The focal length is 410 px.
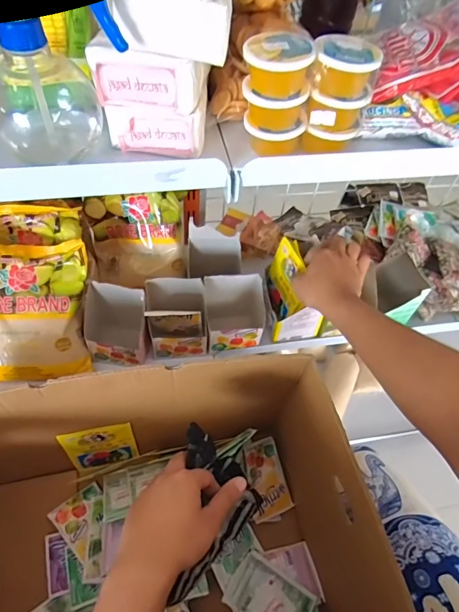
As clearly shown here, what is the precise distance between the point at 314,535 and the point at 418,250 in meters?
0.507

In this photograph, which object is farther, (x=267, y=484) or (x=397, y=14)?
(x=267, y=484)

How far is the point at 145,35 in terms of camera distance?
0.306 meters

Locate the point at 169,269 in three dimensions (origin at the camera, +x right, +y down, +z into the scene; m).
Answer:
(-0.097, -0.059, 0.660)

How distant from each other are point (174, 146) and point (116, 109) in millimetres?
57

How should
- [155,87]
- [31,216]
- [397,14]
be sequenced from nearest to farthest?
[155,87] → [397,14] → [31,216]

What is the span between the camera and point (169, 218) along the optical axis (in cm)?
63.2

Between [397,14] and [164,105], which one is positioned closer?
[164,105]

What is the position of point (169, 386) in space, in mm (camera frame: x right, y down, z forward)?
(-74, 100, 509)

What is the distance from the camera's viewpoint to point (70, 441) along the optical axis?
573mm

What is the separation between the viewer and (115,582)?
0.316m

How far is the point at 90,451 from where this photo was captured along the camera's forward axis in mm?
608

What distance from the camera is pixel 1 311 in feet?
1.824

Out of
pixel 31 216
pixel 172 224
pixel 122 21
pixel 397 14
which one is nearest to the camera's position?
pixel 122 21

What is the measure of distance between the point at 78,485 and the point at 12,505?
0.094 metres

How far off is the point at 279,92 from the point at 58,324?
1.333ft

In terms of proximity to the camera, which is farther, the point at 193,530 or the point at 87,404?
the point at 87,404

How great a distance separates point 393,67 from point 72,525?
2.314 feet

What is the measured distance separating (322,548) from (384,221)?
55.8 cm

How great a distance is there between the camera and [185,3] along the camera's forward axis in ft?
0.969

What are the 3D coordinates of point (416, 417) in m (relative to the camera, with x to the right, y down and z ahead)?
(0.180, 0.107, 0.393)

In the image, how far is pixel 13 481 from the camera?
622 millimetres

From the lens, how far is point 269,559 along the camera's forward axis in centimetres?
59.8
